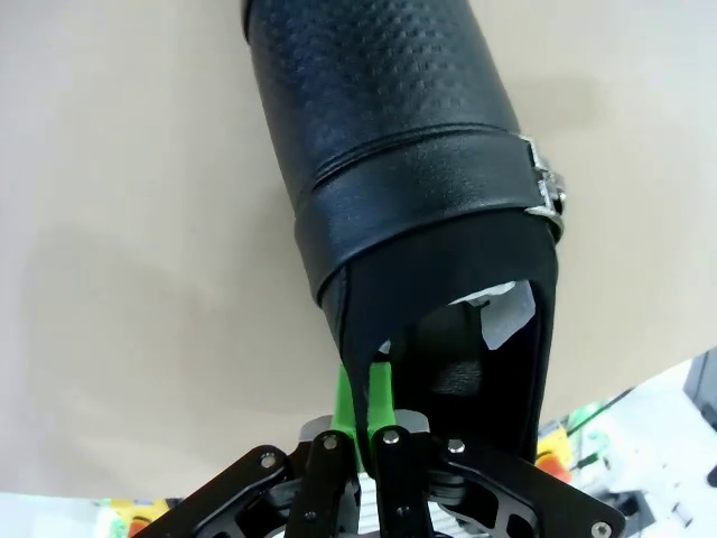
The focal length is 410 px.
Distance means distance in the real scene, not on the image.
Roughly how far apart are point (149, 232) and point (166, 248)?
0.01 metres

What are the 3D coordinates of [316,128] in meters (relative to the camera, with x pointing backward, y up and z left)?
(-0.103, 0.039, 0.012)

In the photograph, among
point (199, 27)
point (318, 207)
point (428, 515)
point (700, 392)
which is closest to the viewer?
point (428, 515)

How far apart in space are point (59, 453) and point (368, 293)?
11.21 inches

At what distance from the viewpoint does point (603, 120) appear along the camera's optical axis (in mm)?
176

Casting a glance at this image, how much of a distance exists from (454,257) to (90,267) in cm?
17.5

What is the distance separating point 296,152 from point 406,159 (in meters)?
0.03

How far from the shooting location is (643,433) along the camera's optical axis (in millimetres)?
391

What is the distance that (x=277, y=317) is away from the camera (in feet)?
0.65

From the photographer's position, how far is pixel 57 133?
142 mm

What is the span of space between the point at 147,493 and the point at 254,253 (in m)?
0.21

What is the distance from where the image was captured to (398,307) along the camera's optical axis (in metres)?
0.09

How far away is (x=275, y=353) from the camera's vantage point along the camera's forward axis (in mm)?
205

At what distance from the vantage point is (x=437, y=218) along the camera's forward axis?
93 millimetres

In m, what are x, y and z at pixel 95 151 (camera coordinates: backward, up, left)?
(-0.150, 0.056, 0.119)

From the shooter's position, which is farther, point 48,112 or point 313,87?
point 48,112

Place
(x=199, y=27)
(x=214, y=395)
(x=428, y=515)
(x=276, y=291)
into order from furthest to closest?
(x=214, y=395) > (x=276, y=291) > (x=199, y=27) > (x=428, y=515)

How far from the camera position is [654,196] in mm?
199

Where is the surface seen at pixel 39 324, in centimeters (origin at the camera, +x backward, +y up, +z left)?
(-17.9, -2.7, 18.3)

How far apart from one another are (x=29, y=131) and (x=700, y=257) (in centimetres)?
42.3

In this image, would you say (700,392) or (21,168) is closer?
(21,168)

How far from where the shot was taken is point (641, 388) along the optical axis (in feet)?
1.38

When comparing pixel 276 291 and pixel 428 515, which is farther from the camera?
pixel 276 291
